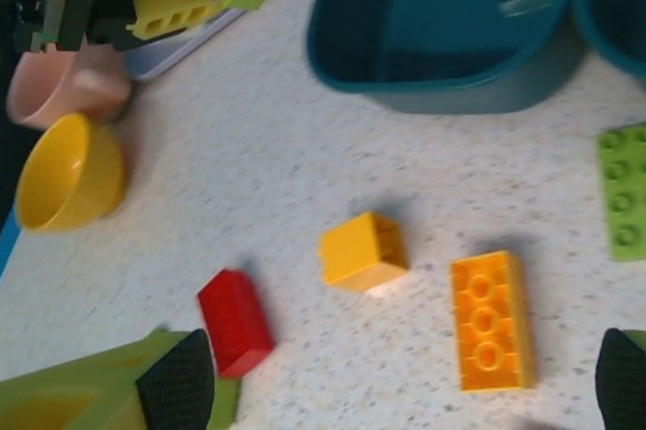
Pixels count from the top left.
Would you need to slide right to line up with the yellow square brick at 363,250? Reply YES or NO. NO
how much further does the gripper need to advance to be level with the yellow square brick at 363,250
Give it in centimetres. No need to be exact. 18 cm
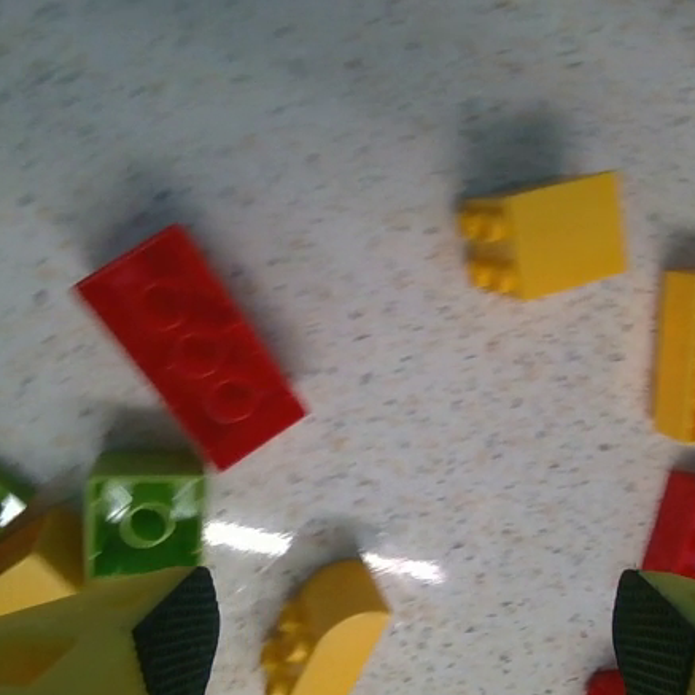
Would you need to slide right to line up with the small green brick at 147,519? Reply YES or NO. NO
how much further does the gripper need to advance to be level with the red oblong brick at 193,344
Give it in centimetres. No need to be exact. 8 cm
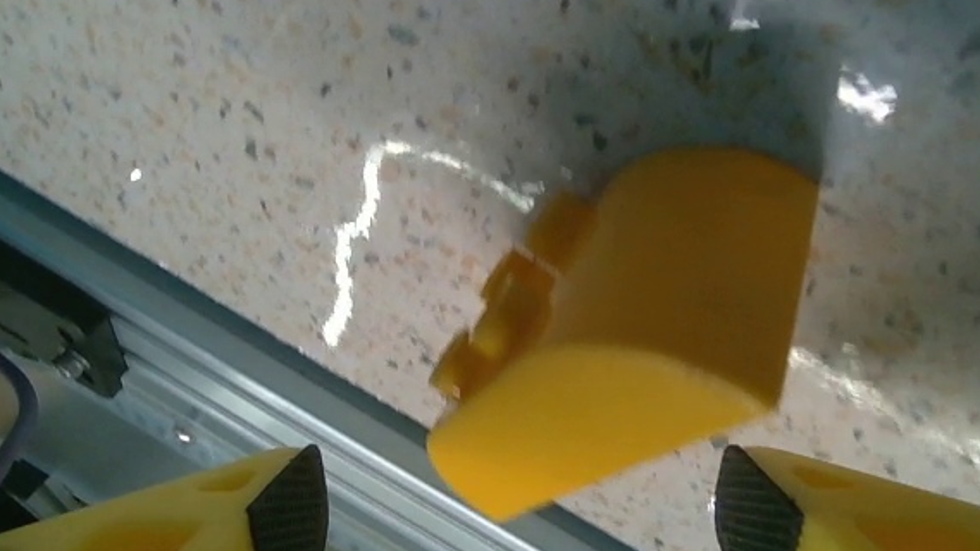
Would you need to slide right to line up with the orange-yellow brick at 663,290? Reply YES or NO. YES
